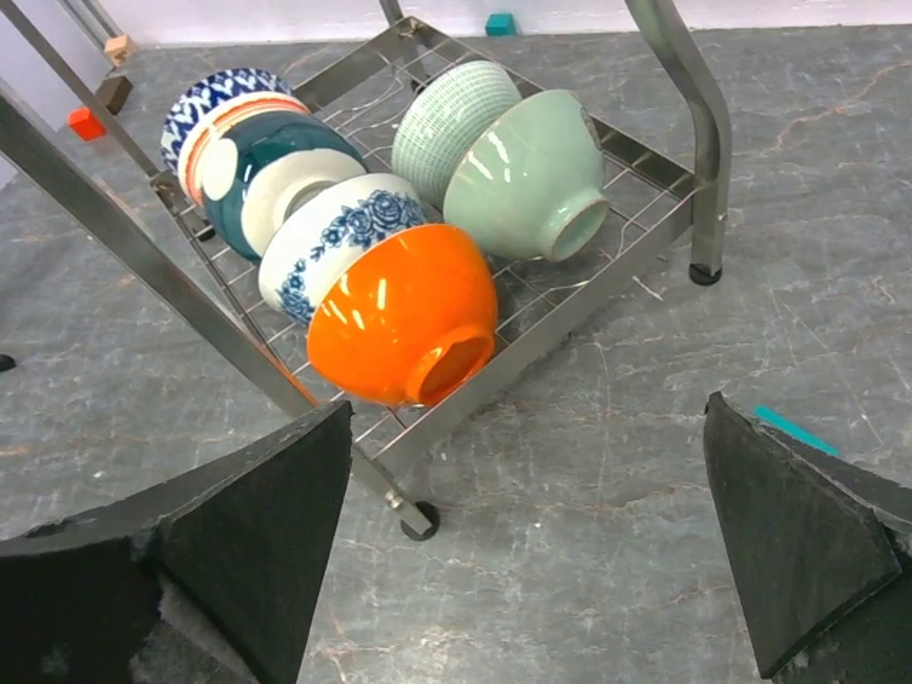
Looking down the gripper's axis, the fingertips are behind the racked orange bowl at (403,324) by 12.2 cm.
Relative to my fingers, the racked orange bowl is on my left.
